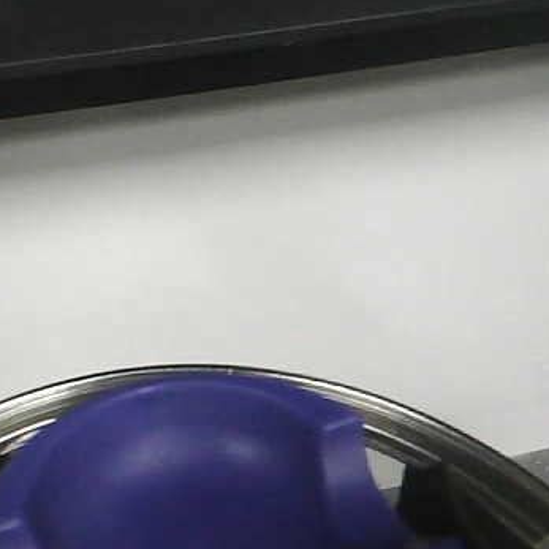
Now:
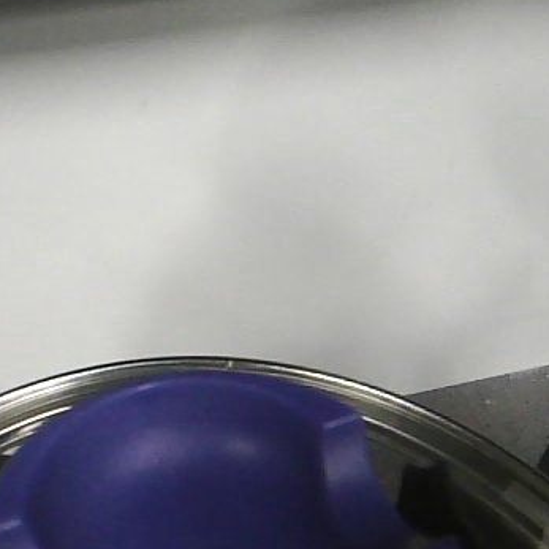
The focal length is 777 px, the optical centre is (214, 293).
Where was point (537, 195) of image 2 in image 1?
[518, 291]
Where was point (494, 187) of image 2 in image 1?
[476, 284]
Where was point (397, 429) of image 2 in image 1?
moved
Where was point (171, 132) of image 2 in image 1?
[166, 241]
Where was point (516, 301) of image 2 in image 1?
[504, 391]
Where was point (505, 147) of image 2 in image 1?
[485, 248]
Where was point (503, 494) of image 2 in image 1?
moved
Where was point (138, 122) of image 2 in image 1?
[135, 233]
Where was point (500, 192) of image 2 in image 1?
[483, 289]
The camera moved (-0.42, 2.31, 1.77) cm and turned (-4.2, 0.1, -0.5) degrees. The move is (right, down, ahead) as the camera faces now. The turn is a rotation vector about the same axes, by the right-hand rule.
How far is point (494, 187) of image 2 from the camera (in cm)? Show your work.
Match in image 1: (476, 284)
Lens distortion: small
Corrected for the turn = (476, 284) rotated by (4.2, -0.1, 0.5) degrees = (476, 229)
Disparity in y = 229 - 187 = 42 px
Pixels from centre = 229 - 293 = -64 px
Depth = (focal length * move down - pixels from centre * move ahead) / disparity = (777 * 2.31 - (-64) * 1.77) / 42 = (1794.87 - (-113.28)) / 42 = 1908.15 / 42 = 45.4 cm
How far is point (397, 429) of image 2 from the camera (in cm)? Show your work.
Match in image 1: it moved, so can't triangulate
Depth ≈ 17.5 cm
